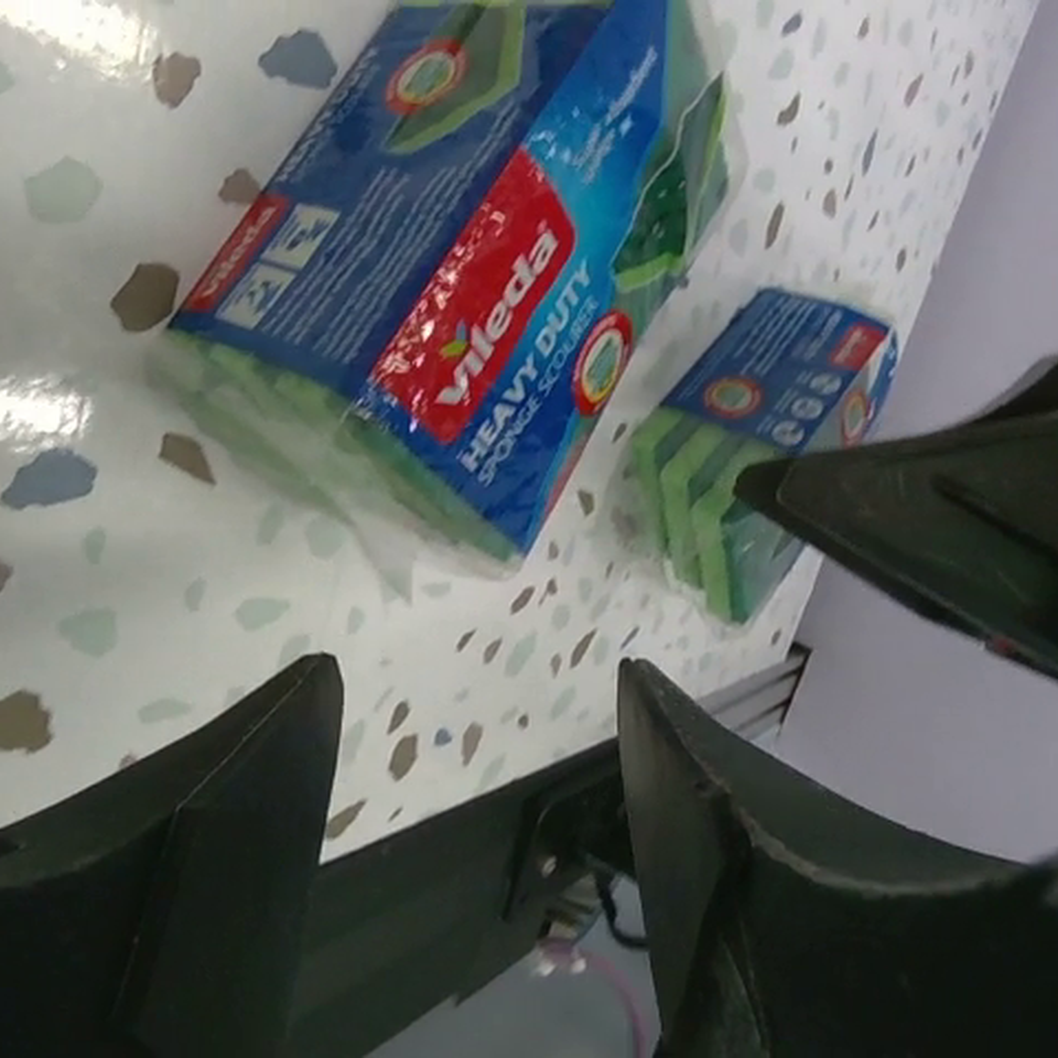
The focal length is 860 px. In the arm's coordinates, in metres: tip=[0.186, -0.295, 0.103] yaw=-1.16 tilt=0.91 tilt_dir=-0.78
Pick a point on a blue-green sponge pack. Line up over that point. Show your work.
Blue-green sponge pack: at (796, 375)
Where the gripper would land: (178, 505)
Offset right in the image ≈ 0.253 m
Offset up in the image ≈ -0.028 m (as if seen from straight overhead; perspective puts the point's pixel above the landing spot)
Image right, in the arm's axes = (cos(yaw), sin(yaw)) = (cos(-1.16), sin(-1.16)) = (0.399, -0.917)
Image up, in the arm's axes = (-sin(yaw), cos(yaw)) = (0.917, 0.399)
Move = offset right × image right + offset up × image up = 0.253 × (0.399, -0.917) + (-0.028) × (0.917, 0.399) = (0.075, -0.243) m
New position = tip + move = (0.186, -0.295) + (0.075, -0.243) = (0.261, -0.538) m
Distance to move = √(0.075² + (-0.243)²) = 0.254 m
Lined up to begin with (within 0.02 m)? 0.254 ≥ 0.02, so no
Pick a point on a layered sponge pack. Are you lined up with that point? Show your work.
Layered sponge pack: at (413, 325)
Where the gripper would land: (178, 505)
Offset right in the image ≈ 0.017 m
Offset up in the image ≈ 0.052 m
Image right, in the arm's axes = (cos(yaw), sin(yaw)) = (cos(-1.16), sin(-1.16)) = (0.399, -0.917)
Image up, in the arm's axes = (-sin(yaw), cos(yaw)) = (0.917, 0.399)
Move = offset right × image right + offset up × image up = 0.017 × (0.399, -0.917) + 0.052 × (0.917, 0.399) = (0.054, 0.005) m
New position = tip + move = (0.186, -0.295) + (0.054, 0.005) = (0.240, -0.290) m
Distance to move = √(0.054² + 0.005²) = 0.054 m
Lined up (within 0.02 m)? 0.054 ≥ 0.02, so no
